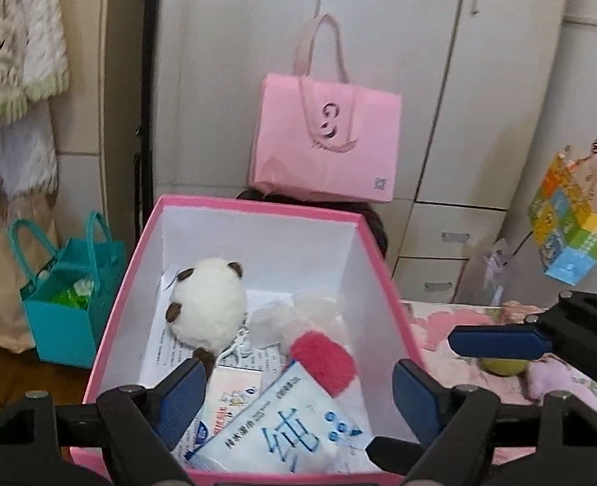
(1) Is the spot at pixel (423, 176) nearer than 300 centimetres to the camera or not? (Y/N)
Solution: Y
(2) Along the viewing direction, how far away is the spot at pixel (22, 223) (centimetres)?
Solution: 86.3 centimetres
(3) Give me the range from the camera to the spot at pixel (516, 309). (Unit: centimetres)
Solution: 41.6 centimetres
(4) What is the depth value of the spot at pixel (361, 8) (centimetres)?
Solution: 86.4 centimetres
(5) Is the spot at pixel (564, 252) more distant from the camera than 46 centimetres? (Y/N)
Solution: Y
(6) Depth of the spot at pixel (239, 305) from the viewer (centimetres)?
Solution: 36.4 centimetres
